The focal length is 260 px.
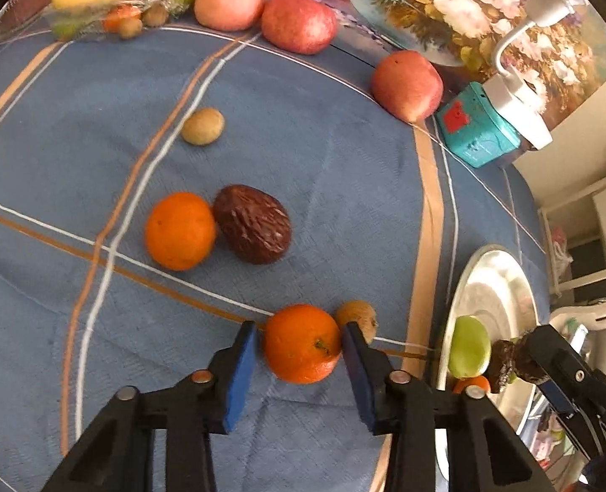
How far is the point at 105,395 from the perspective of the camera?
8.6 cm

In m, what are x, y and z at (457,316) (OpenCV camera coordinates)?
(0.135, 0.059, 0.191)

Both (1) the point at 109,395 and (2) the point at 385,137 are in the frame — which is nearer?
(1) the point at 109,395

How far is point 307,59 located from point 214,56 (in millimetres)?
94

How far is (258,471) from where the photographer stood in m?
0.102

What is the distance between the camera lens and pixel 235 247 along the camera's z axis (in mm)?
118

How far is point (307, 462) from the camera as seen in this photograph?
113 mm

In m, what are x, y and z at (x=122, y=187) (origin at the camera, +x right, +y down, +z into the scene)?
(-0.103, -0.035, 0.119)

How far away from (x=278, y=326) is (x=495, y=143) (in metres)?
0.312

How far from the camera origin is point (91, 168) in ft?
0.370

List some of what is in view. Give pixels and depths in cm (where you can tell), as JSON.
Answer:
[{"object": "orange", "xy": [301, 344], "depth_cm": 10.6}, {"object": "worktop", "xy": [61, 165]}, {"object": "date", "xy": [253, 224], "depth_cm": 11.1}, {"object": "small brown fruit", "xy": [358, 317]}]

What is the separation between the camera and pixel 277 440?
0.113 metres

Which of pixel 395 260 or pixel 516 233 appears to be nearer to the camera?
pixel 395 260

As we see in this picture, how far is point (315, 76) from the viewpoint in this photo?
0.203m

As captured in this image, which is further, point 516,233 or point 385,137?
point 516,233

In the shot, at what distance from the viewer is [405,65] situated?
0.606 feet

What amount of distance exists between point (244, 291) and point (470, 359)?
0.544 feet
